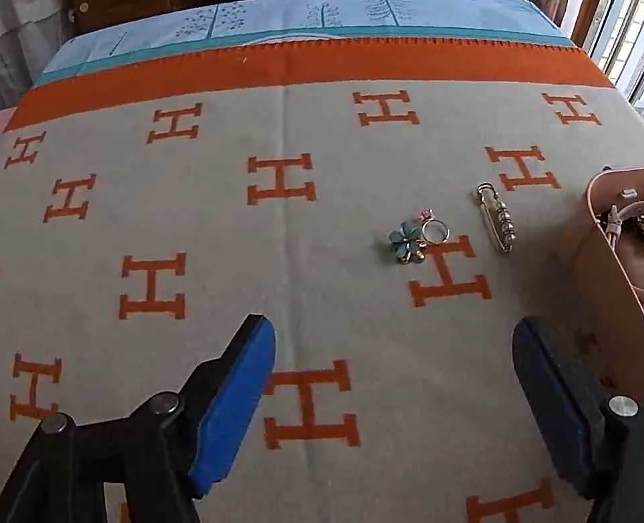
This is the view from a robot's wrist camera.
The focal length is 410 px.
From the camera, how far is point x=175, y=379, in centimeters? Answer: Roughly 20.5 cm from the viewpoint.
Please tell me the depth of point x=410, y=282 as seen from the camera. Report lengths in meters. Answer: 0.226 m or so.
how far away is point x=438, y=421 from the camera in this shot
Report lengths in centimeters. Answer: Close to 18.6 cm.
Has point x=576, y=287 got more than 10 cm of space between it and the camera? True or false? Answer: true
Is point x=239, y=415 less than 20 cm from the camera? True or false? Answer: true
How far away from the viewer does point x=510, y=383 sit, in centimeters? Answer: It's roughly 19.1 cm from the lens.
